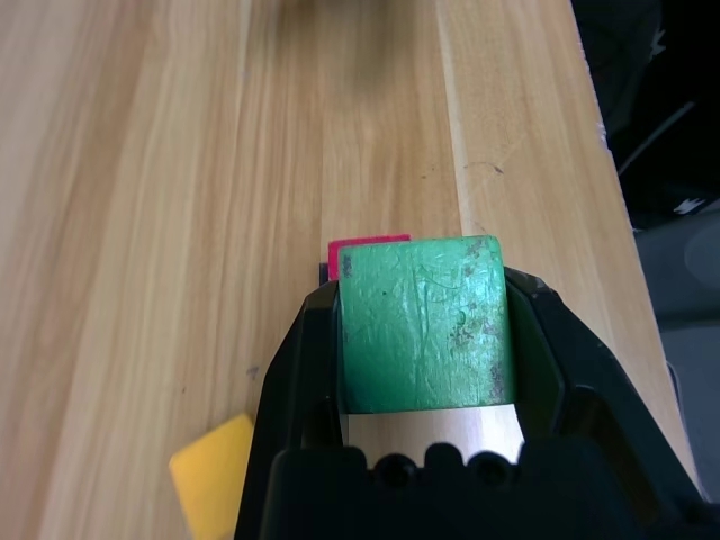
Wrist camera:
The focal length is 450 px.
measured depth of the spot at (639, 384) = 21.0 cm
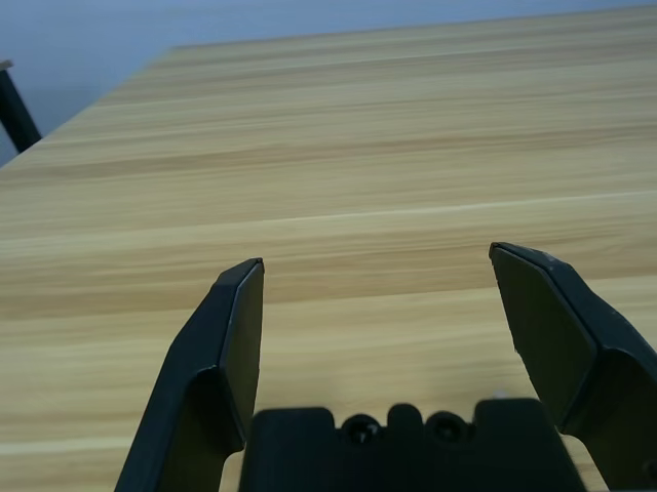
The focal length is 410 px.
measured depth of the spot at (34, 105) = 74.5 cm
